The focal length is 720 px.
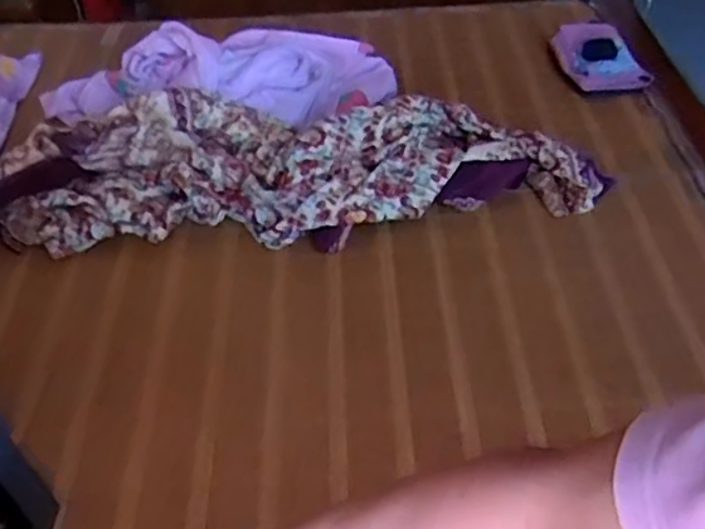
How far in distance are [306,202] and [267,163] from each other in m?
0.176

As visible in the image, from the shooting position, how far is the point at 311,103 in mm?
1801

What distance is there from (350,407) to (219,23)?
1.523 m

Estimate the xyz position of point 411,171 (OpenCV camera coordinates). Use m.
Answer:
(0.119, -0.188, 1.464)

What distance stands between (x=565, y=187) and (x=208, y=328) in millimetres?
786

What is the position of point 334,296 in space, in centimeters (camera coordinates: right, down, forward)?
(-3.5, 6.2, 139.9)

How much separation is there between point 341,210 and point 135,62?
70.9 centimetres

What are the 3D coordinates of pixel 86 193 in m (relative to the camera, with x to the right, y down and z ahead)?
(-0.545, -0.146, 1.493)

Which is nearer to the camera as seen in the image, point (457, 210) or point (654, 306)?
point (654, 306)

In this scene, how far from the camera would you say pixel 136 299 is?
1.455 m

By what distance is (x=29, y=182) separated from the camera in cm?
149.0

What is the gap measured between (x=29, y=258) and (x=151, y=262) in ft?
0.801

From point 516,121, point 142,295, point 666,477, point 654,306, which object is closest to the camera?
point 666,477

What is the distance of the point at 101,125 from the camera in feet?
5.333

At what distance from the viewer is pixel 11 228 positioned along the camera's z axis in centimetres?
147.3

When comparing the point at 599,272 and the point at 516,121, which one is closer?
the point at 599,272

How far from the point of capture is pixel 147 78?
5.826 feet

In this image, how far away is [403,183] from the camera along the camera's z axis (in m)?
1.460

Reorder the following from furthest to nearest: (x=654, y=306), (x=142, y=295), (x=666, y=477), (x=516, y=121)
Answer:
(x=516, y=121), (x=142, y=295), (x=654, y=306), (x=666, y=477)

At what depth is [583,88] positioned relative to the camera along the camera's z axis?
5.662 feet

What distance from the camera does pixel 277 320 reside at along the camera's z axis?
1424 millimetres

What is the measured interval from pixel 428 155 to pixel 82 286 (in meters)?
0.747

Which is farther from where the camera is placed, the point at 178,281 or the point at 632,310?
the point at 178,281
